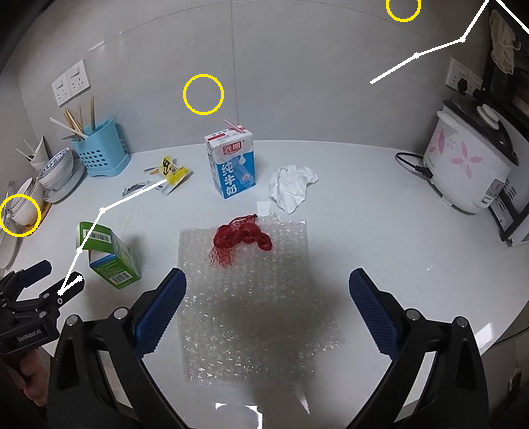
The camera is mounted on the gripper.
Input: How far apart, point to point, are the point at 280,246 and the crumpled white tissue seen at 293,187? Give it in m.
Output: ~0.110 metres
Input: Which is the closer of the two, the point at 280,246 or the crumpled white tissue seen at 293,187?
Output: the point at 280,246
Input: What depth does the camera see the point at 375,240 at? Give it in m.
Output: ~0.290 metres
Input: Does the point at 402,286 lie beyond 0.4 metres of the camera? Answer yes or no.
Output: no
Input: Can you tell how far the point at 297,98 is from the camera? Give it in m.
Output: ~0.380 metres
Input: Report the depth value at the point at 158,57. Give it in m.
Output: ~0.276 metres
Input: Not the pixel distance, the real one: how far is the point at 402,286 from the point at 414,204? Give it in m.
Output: ~0.191 metres
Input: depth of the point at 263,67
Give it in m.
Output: ~0.324 metres
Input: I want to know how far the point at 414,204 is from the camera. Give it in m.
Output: ~0.339 metres
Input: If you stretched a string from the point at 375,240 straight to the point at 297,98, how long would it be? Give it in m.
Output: ~0.318 metres
